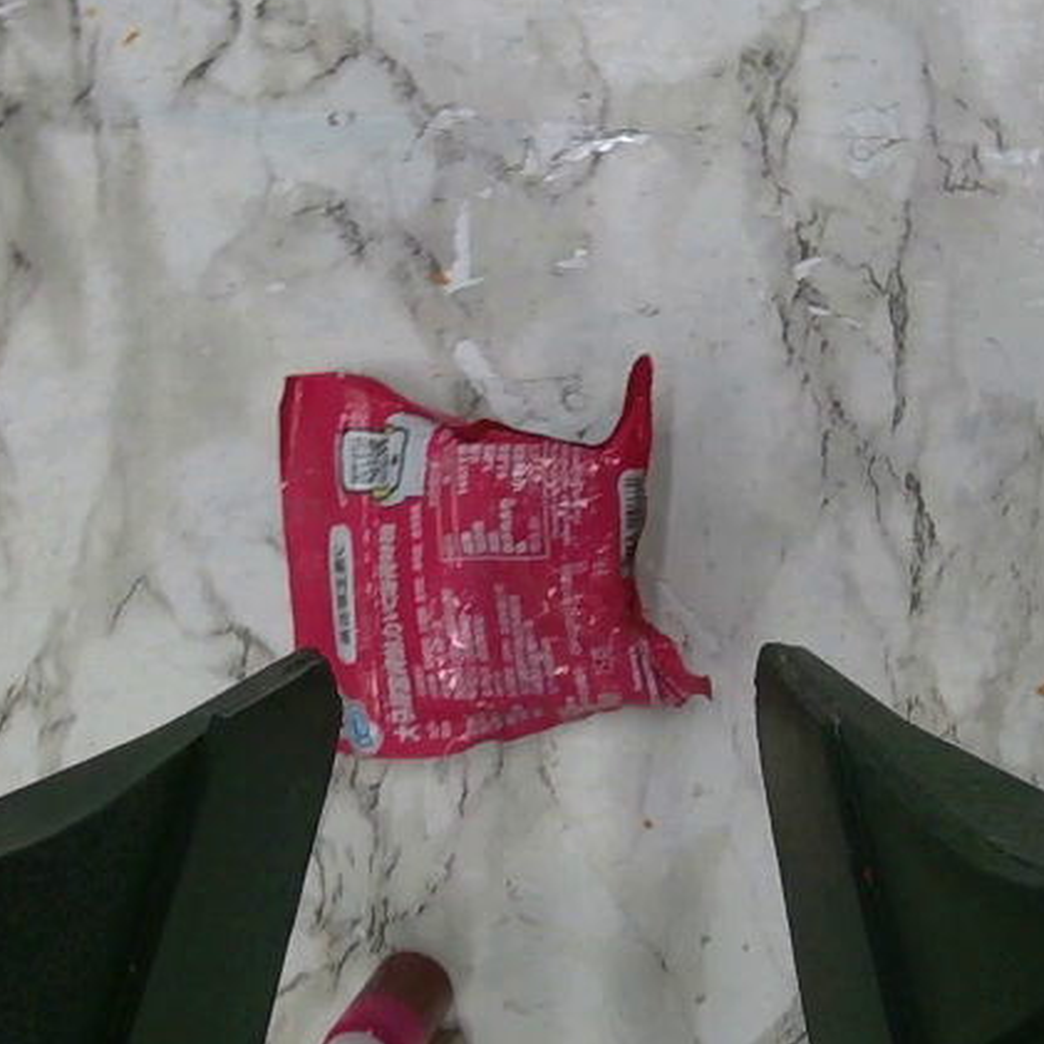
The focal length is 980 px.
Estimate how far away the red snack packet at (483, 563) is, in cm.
21.5
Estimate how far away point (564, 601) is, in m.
0.201
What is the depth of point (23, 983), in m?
0.065
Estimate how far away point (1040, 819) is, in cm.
8.0
